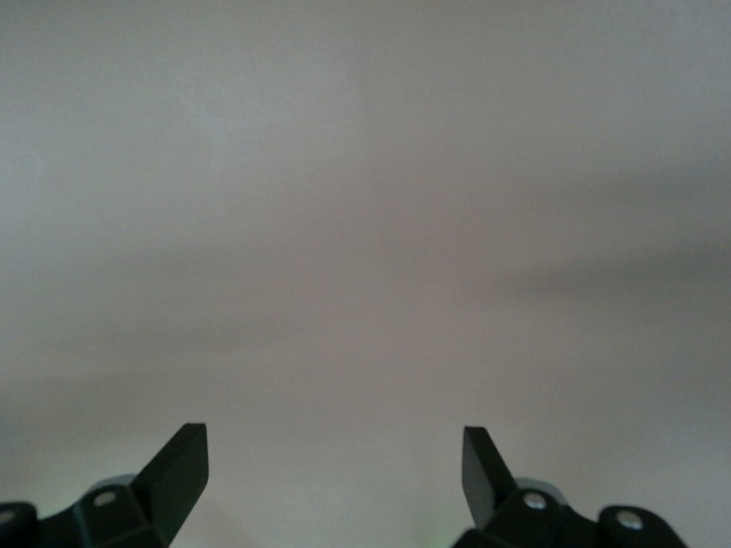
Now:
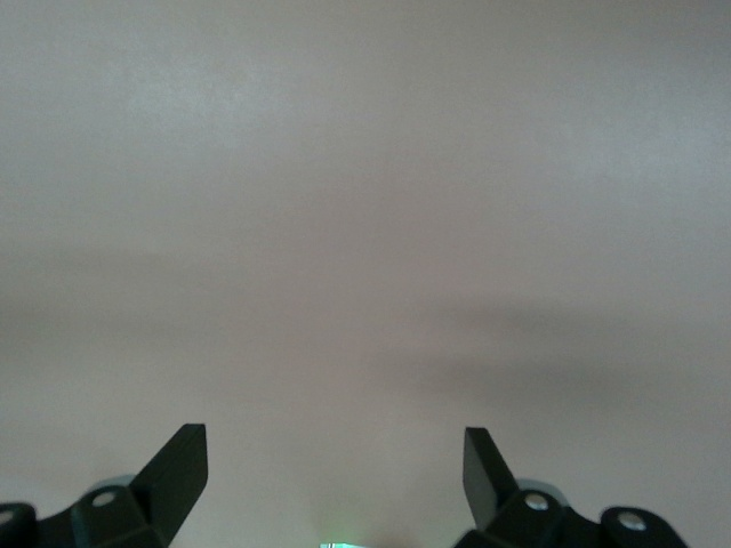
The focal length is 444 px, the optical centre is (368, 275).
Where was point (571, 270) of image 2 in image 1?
[621, 249]
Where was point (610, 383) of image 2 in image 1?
[704, 364]
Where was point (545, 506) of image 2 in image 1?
on the gripper
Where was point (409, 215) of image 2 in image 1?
[416, 236]
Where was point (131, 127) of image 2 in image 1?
[134, 222]
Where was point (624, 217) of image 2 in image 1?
[676, 173]
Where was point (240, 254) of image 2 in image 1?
[263, 313]
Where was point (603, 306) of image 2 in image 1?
[673, 281]
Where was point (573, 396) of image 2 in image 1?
[659, 386]
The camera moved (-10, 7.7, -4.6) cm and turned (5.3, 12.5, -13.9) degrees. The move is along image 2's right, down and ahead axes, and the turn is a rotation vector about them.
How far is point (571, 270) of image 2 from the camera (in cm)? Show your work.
Same point in image 1: (621, 249)
Lens distortion: small
Corrected for the turn = (621, 249) rotated by (-5.3, -12.5, 13.9) degrees = (501, 336)
Shift in x = 501 − 571 = -70 px
Pixels from centre = 501 − 368 = 133 px
Depth = (focal length × move right − pixels from centre × move ahead) / shift = (444 × (-10) − 133 × (-4.6)) / (-70) = (-4440 − (-611.8)) / (-70) = -3828.2 / (-70) = 54.7 cm
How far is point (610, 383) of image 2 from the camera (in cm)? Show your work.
Same point in image 1: (704, 364)
Lens distortion: small
Corrected for the turn = (704, 364) rotated by (-5.3, -12.5, 13.9) degrees = (548, 455)
Shift in y = 455 − 383 = 72 px
Pixels from centre = 455 − 275 = 180 px
Depth = (focal length × move down − pixels from centre × move ahead) / shift = (444 × 7.7 − 180 × (-4.6)) / 72 = (3418.8 − (-828)) / 72 = 4246.8 / 72 = 59.0 cm
